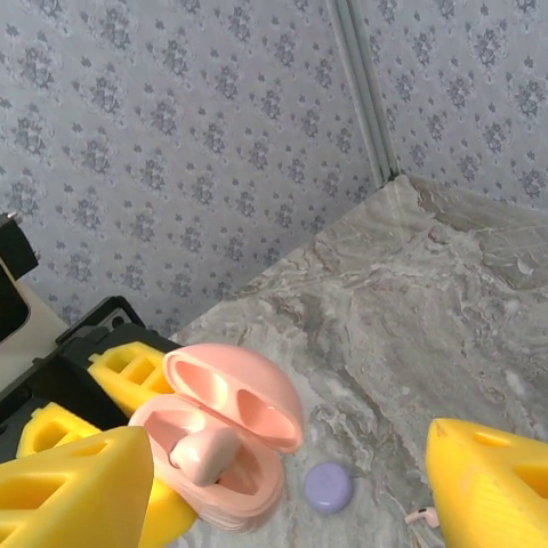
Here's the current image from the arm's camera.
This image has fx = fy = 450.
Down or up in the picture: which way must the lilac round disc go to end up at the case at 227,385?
up

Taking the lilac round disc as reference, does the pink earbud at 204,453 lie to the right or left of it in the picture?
left

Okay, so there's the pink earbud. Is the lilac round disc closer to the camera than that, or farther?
farther

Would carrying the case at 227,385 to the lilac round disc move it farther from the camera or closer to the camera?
farther

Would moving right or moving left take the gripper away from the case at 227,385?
right

